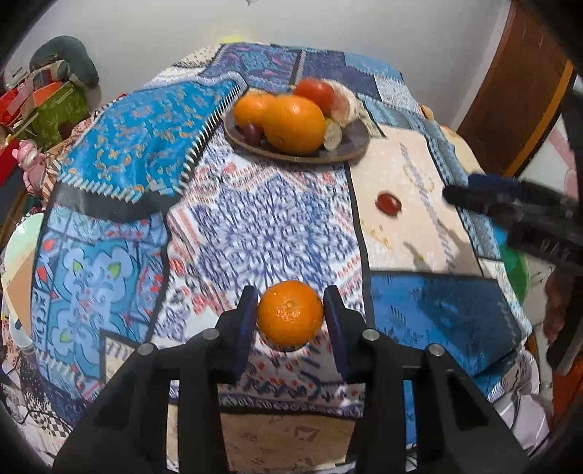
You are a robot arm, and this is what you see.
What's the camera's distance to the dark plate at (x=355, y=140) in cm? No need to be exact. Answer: Somewhere near 27 centimeters.
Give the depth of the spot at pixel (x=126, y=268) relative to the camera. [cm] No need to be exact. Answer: Close to 15 centimeters.
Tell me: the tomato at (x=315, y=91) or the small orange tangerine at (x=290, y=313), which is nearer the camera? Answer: The small orange tangerine is closest.
